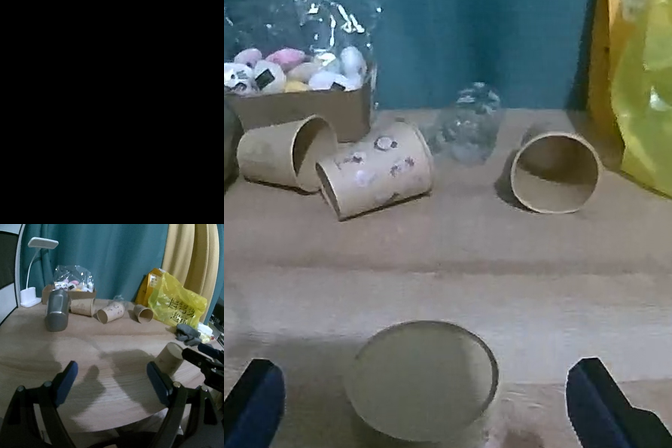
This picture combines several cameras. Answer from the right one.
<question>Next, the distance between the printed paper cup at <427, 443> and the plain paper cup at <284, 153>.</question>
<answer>32.8 centimetres.</answer>
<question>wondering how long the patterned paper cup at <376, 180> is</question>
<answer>9.1 centimetres.</answer>
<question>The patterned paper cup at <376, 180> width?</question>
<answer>5.8 centimetres.</answer>
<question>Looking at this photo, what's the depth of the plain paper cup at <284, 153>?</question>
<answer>40.1 centimetres.</answer>
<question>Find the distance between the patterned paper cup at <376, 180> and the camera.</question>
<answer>36.7 centimetres.</answer>
